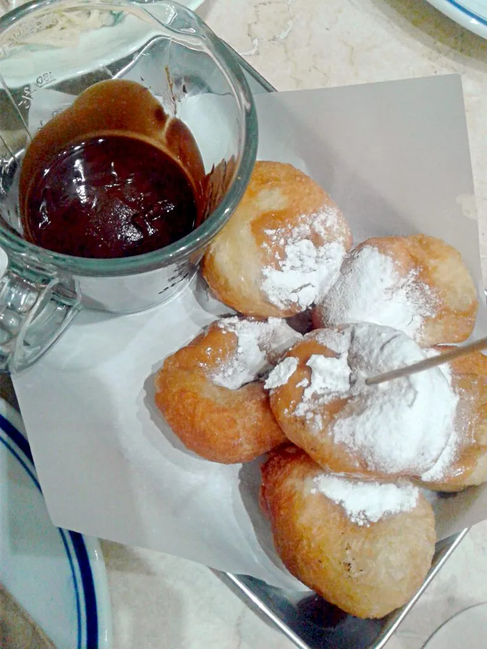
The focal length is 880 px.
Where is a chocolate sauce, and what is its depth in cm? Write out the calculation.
Position in the image: (111, 176)
Endpoints: (21, 212), (194, 142)
Size in the image = √((194 - 21)² + (212 - 142)²) = 187 px
Actual size ≈ 6.5 cm
Depth = focal length · actual size / size in the image = 880 · 6.5 / 187 = 30.6 cm
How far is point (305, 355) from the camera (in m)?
0.29
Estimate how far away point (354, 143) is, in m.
0.33
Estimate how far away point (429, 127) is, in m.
0.33
